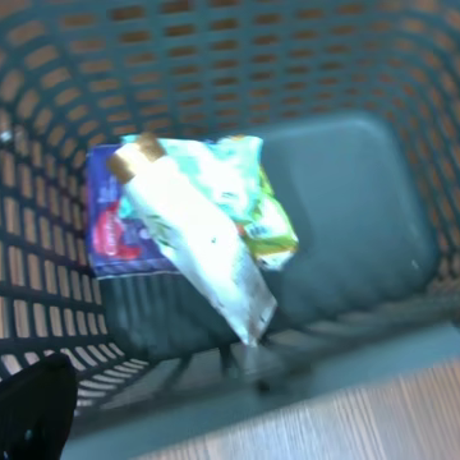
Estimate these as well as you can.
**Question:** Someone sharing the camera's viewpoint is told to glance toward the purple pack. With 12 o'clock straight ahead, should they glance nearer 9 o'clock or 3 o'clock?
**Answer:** 9 o'clock.

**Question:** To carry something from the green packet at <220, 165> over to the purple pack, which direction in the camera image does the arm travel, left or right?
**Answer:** Left.

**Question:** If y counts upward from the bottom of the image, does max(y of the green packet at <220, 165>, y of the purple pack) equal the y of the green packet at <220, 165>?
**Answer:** Yes.

